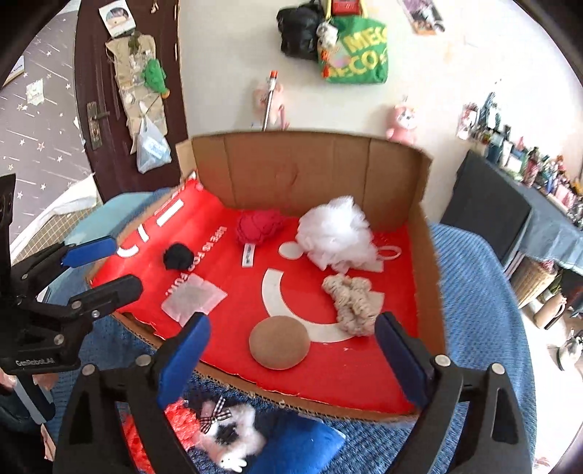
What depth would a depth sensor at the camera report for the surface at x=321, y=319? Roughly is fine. Its depth is about 21 centimeters.
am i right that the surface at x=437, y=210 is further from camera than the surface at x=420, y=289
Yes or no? Yes
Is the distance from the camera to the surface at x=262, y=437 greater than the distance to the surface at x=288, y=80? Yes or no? No
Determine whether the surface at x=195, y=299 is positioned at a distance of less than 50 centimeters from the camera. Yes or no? Yes
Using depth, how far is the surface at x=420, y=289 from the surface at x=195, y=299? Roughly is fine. Straight line: 23 centimeters.
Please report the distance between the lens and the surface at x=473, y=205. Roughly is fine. 83 centimeters.
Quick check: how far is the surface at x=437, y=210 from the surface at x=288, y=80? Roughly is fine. The distance is about 119 centimeters.
